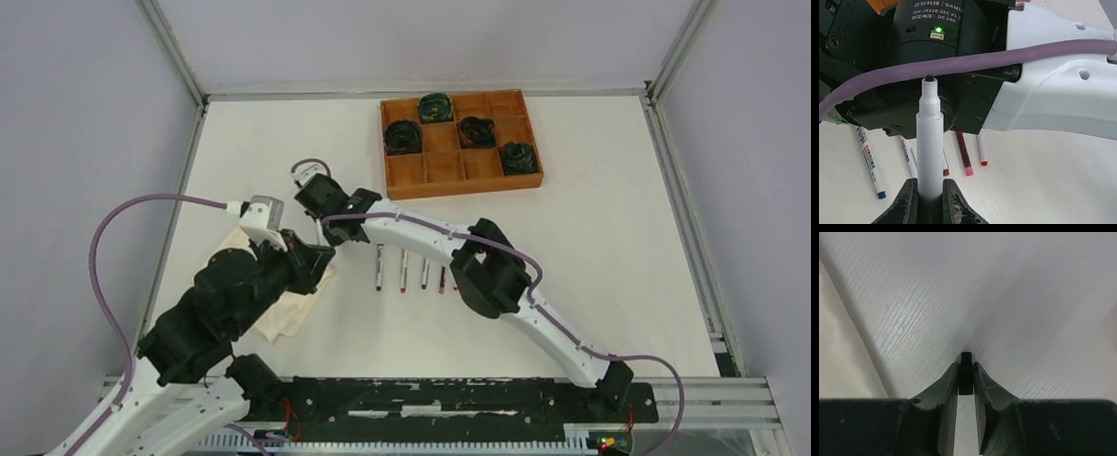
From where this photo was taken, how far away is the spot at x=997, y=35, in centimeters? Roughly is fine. Approximately 18 centimetres.
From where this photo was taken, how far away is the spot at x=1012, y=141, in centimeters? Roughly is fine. Approximately 51 centimetres.
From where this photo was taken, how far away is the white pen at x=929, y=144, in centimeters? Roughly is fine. Approximately 11 centimetres.
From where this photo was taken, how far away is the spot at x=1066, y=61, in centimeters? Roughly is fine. Approximately 17 centimetres.
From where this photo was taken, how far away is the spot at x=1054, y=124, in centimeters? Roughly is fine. Approximately 20 centimetres.
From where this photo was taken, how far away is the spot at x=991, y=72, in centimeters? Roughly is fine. Approximately 16 centimetres.
